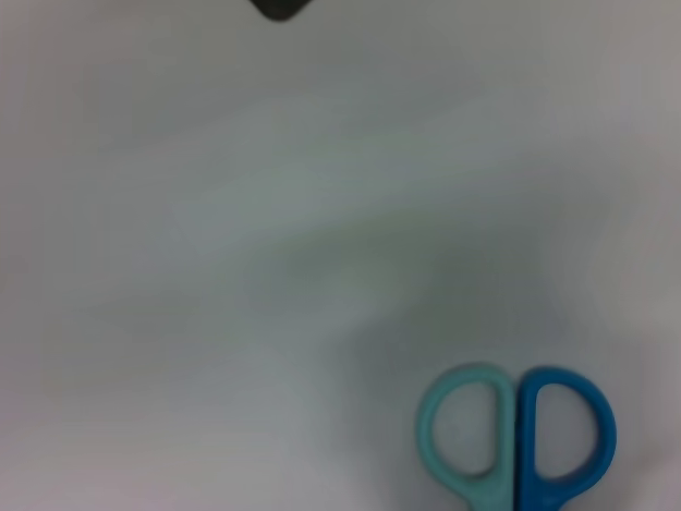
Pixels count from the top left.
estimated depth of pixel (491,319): 18.4 centimeters
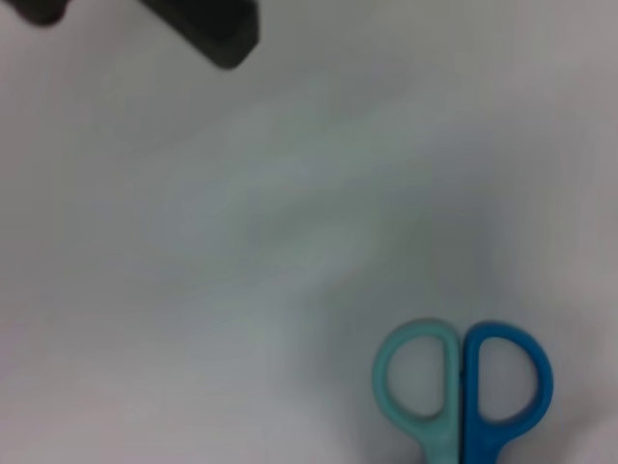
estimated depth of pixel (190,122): 19.2 centimeters
